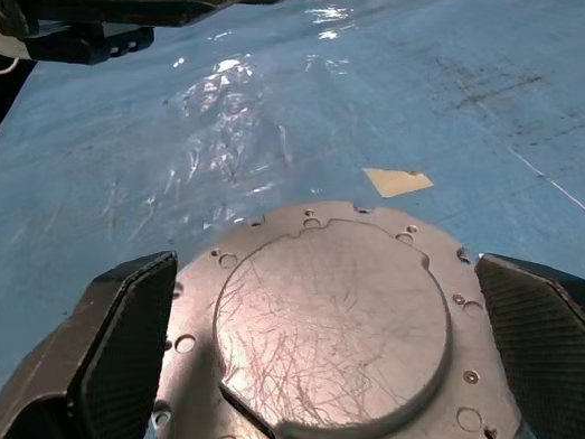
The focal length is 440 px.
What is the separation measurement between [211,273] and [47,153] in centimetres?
27.7

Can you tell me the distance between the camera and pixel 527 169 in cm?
20.9

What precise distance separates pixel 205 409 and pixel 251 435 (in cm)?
1.2

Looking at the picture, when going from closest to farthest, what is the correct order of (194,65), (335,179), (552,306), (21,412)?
(21,412), (552,306), (335,179), (194,65)

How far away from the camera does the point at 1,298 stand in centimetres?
21.5

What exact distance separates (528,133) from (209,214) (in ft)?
0.554

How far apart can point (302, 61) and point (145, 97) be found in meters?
0.135

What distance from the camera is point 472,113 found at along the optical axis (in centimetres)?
25.4

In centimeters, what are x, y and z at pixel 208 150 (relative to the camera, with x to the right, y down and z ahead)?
(-5.3, -4.3, 28.0)

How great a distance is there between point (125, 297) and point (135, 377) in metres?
0.014

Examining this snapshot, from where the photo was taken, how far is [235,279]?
0.104 m

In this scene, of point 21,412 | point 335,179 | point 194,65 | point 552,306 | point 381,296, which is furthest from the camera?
point 194,65

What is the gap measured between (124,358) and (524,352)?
7.2 centimetres

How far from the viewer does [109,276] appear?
3.26 inches

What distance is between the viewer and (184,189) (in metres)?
0.254

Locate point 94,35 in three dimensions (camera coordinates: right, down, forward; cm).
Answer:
(-5.9, -5.5, 12.9)

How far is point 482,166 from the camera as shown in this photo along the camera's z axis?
0.712ft

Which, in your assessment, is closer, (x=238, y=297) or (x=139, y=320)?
(x=139, y=320)

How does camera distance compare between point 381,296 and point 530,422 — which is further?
point 381,296

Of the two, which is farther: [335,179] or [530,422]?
[335,179]

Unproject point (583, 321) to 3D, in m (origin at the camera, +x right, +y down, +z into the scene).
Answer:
(0.045, 0.016, 0.070)

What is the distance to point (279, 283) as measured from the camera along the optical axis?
0.102 metres

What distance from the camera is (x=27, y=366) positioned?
61 mm
